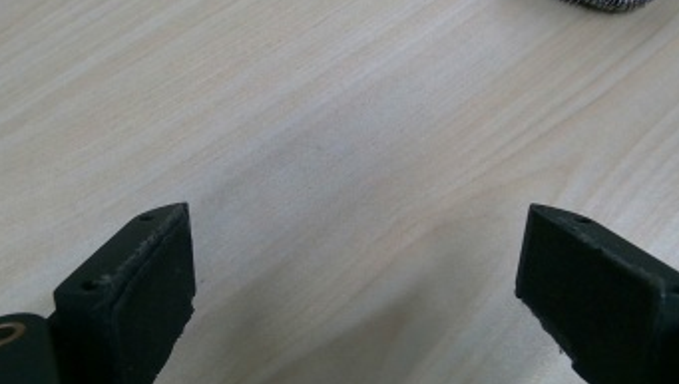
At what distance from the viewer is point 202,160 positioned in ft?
0.45

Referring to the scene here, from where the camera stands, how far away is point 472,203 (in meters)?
0.14

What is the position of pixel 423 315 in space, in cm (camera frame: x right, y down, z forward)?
(2.4, 3.5, 12.5)

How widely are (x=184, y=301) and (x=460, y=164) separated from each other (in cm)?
9.4

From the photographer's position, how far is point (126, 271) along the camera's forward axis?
68 mm

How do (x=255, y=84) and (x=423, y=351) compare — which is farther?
(x=255, y=84)

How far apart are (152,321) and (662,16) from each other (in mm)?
194

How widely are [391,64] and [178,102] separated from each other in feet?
0.24

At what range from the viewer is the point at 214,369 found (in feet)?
0.39

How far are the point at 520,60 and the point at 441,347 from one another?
10.2 centimetres

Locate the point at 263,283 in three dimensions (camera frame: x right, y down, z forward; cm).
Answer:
(-2.2, 2.7, 12.6)

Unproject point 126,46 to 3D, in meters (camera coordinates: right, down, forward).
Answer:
(-0.077, -0.052, 0.152)

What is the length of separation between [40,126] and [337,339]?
12.0cm

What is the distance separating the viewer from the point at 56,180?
0.13 metres

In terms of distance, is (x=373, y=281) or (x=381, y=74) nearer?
(x=373, y=281)

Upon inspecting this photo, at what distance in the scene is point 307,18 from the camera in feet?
0.52

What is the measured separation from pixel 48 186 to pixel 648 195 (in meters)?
0.19

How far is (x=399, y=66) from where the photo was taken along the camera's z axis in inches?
6.00

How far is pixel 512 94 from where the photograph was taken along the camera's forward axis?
5.90 inches

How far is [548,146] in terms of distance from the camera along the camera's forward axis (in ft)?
0.47

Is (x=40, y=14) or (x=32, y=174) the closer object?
(x=32, y=174)
